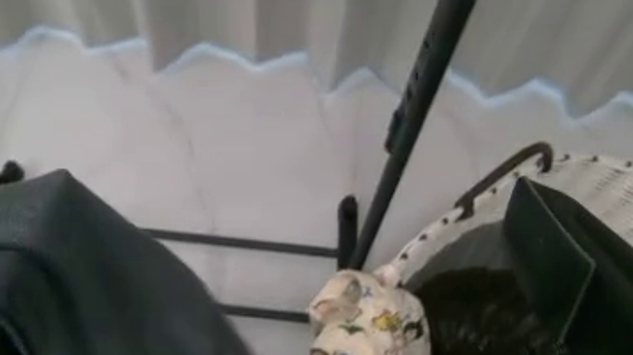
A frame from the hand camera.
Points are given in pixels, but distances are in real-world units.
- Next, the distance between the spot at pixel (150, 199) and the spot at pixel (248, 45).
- I'd say 1.5 ft.
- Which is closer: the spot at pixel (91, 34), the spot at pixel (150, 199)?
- The nearer one is the spot at pixel (150, 199).
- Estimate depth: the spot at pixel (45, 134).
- The depth is 4.1 ft.
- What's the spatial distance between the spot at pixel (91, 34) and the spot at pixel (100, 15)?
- Just about 0.2 ft.
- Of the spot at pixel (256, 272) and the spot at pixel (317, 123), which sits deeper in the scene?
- It would be the spot at pixel (317, 123).
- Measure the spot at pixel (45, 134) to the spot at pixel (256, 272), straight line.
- ~1.9 ft
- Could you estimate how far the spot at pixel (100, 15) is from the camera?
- Roughly 4.4 ft.
